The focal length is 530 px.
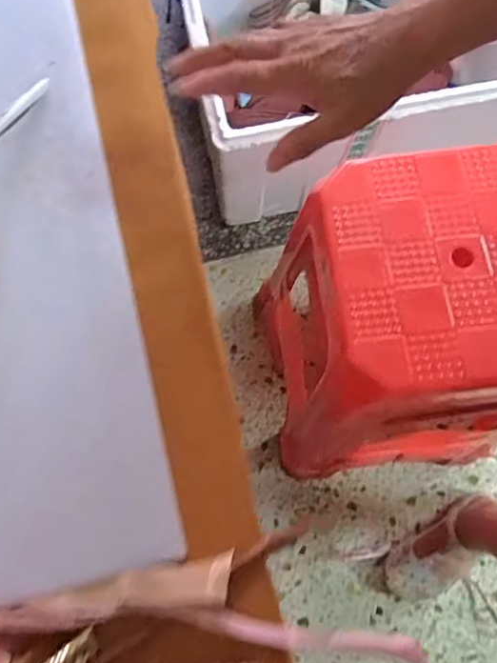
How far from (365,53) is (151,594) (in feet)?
1.099

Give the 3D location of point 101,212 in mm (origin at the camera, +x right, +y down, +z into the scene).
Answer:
(-105, -85, 370)

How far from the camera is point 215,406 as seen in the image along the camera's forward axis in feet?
1.204

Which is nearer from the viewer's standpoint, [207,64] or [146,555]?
[146,555]

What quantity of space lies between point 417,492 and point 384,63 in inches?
34.06

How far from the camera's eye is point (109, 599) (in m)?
0.298

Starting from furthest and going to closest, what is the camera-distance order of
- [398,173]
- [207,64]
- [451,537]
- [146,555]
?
[451,537], [398,173], [207,64], [146,555]

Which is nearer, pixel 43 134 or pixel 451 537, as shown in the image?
pixel 43 134

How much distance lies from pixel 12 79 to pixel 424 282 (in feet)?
1.428

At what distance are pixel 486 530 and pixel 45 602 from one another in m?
0.763

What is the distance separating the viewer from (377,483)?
1.026 meters

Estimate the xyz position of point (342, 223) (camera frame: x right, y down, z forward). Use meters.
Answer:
(0.103, -0.123, 0.598)

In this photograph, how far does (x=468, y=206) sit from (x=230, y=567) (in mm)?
476

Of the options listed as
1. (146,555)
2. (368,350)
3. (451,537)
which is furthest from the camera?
(451,537)

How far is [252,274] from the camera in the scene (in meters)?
1.155

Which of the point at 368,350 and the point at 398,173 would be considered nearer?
the point at 368,350

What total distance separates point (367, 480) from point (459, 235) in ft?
1.888

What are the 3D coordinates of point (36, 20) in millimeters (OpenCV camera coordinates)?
(-172, -253, 411)

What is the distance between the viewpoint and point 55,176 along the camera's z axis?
37.5 centimetres

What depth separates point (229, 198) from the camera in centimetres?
104.9

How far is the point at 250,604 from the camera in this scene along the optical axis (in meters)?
0.309

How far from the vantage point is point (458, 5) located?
0.299 metres

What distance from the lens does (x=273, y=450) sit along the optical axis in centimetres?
103.9
